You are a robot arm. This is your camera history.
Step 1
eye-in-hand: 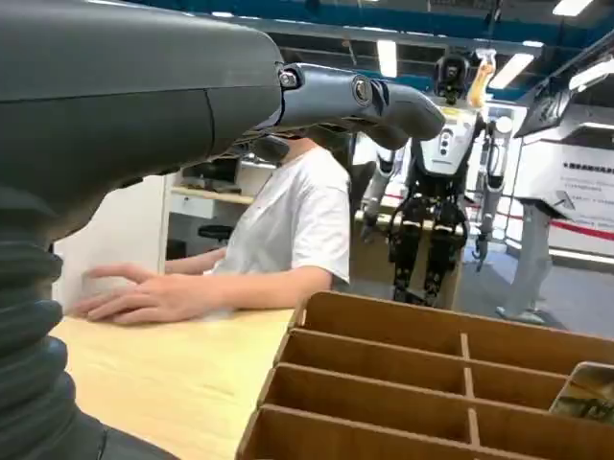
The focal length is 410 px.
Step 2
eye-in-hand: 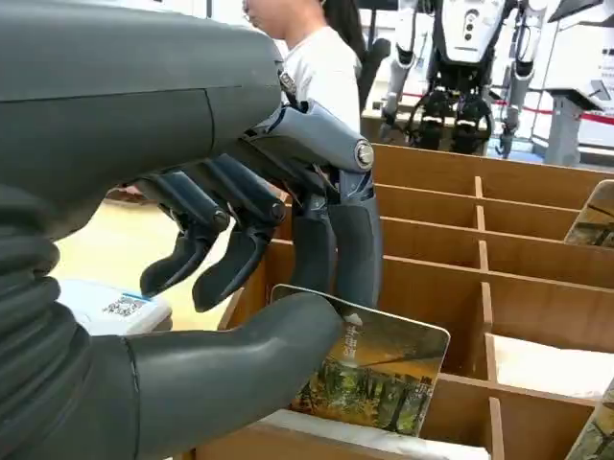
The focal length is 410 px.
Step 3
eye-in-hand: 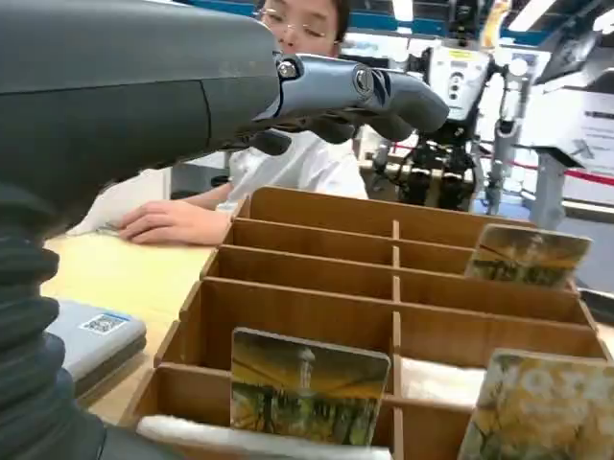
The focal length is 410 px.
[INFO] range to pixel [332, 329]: 0.203 meters
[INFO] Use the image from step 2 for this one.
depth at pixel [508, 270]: 0.169 meters
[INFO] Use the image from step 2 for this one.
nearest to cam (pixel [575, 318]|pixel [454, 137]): Pixel [575, 318]
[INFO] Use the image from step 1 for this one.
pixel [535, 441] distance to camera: 0.168 meters
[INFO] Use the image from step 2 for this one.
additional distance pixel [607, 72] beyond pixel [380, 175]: 3.454 meters
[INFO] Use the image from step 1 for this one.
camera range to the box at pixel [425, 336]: 0.220 meters
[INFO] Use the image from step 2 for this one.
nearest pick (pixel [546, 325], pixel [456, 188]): Pixel [546, 325]
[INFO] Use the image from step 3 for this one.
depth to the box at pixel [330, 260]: 0.218 meters
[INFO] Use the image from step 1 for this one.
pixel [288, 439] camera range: 0.172 meters
